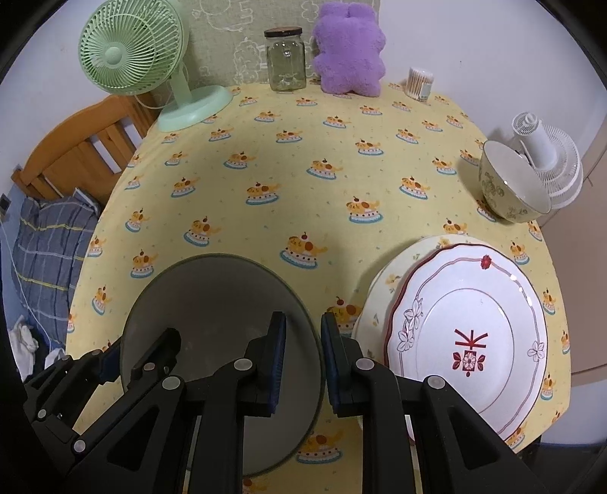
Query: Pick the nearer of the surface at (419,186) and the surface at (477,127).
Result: The surface at (419,186).
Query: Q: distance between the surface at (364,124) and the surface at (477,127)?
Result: Approx. 11.4 in.
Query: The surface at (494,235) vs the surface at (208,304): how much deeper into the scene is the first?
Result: Approx. 3.3 in.
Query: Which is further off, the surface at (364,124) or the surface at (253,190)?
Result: The surface at (364,124).
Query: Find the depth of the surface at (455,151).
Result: Approx. 11.5 in.
